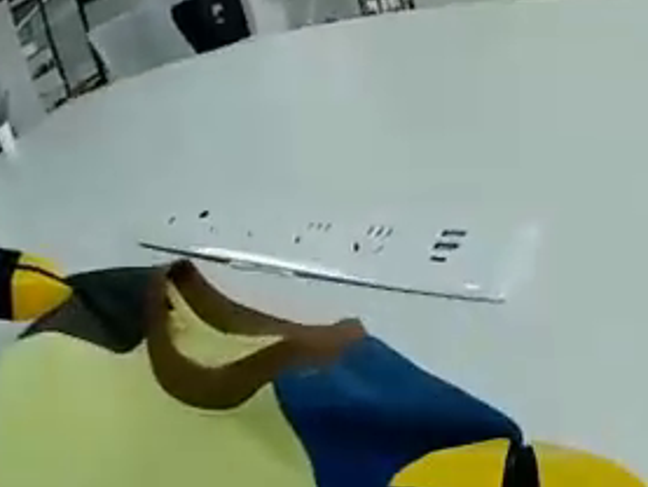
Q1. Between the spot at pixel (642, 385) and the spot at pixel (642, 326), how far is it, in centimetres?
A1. Around 2.8cm, point to point.

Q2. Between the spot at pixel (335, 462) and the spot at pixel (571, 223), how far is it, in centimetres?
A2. Around 15.8cm, point to point.

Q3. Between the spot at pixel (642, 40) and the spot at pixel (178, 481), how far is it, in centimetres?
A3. Around 51.8cm, point to point.

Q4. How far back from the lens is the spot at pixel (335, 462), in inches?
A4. Looks like 6.3in.

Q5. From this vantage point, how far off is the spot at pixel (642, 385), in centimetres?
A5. The depth is 14.0cm.

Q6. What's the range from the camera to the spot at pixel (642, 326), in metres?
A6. Close to 0.157m.

